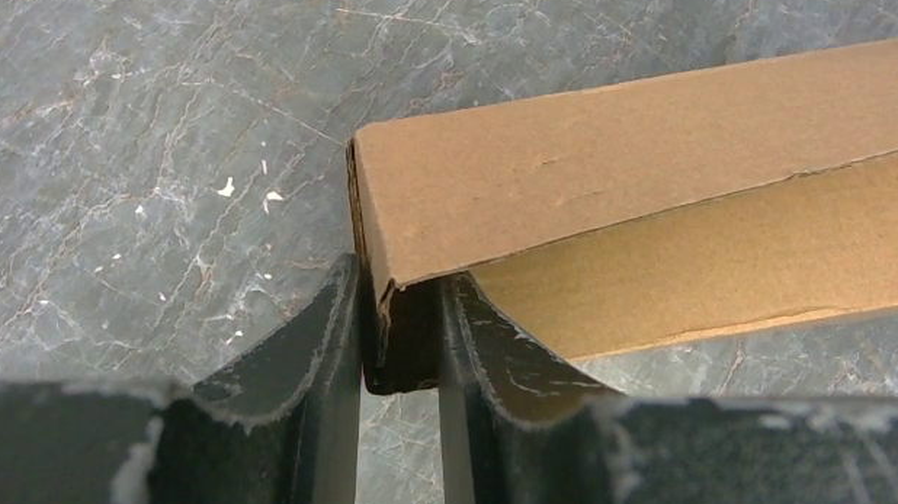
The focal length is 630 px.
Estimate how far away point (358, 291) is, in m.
0.121
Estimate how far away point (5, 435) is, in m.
0.032
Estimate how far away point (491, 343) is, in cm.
9.3
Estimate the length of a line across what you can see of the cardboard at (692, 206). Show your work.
Physical size ≈ 6.8 cm
Endpoints: (671, 76), (713, 336)
Size in pixels = √((713 − 671)² + (336 − 76)²) = 263 px
